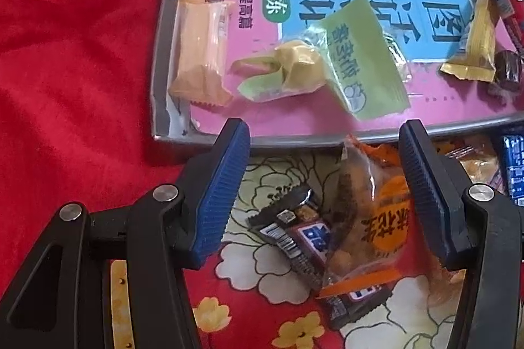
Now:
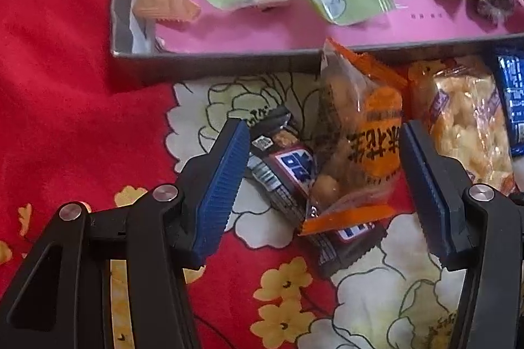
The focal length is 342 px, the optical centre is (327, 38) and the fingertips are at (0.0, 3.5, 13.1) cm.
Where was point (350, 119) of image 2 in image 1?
[365, 206]
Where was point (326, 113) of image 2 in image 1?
[344, 196]
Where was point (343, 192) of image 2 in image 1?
[356, 265]
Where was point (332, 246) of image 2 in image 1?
[343, 305]
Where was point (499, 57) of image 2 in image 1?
[505, 137]
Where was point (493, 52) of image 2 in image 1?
[499, 133]
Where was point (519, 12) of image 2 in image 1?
out of view
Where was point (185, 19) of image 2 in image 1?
[218, 103]
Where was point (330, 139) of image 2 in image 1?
[347, 218]
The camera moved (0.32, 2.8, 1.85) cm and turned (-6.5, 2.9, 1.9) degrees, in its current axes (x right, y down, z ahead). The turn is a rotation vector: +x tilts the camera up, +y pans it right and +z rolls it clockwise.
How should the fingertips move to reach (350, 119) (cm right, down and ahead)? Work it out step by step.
In image 1: (365, 206)
Lens distortion: too large to triangulate
Estimated depth ≈ 13.6 cm
Right of the camera = (x - centre x) · depth / focal length = (350 - 327) · 13.6 / 342 = 0.9 cm
Down from the camera = (y - centre y) · depth / focal length = (119 - 38) · 13.6 / 342 = 3.2 cm
From the fingertips = (right, down, depth) - fingertips = (0.9, 3.2, 13.6) - (0.0, 3.5, 13.1) = (0.9, -0.3, 0.5) cm
Between the fingers? maybe
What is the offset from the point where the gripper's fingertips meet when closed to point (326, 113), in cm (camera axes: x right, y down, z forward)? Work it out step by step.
In image 1: (344, 196)
Lens distortion: too large to triangulate
Estimated depth ≈ 15.4 cm
Right of the camera = (x - centre x) · depth / focal length = (326 - 327) · 15.4 / 342 = 0.0 cm
Down from the camera = (y - centre y) · depth / focal length = (113 - 38) · 15.4 / 342 = 3.4 cm
From the fingertips = (right, down, depth) - fingertips = (0.0, 3.4, 15.4) - (0.0, 3.5, 13.1) = (0.0, -0.1, 2.3) cm
Between the fingers? no
